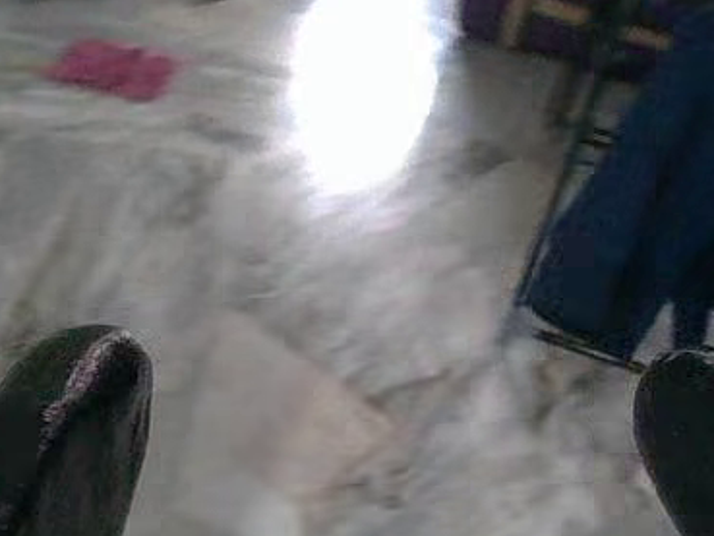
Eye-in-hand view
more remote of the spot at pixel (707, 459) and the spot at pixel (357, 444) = the spot at pixel (357, 444)
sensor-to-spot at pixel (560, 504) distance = 1036 mm
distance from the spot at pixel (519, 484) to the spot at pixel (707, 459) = 1017 mm
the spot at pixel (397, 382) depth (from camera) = 1160 mm
